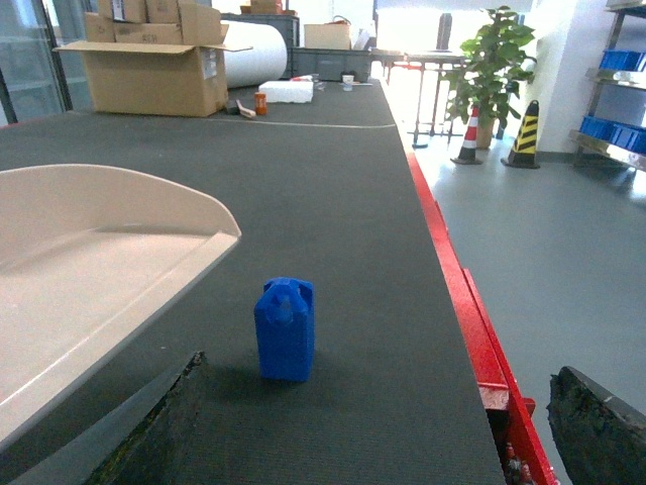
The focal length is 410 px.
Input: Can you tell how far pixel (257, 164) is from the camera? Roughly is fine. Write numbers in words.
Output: one thousand eight millimetres
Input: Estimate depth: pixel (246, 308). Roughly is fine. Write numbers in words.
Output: four hundred seventy-three millimetres
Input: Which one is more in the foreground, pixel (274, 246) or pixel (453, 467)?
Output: pixel (453, 467)
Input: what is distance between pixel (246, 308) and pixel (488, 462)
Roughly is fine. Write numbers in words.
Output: two hundred ninety-two millimetres
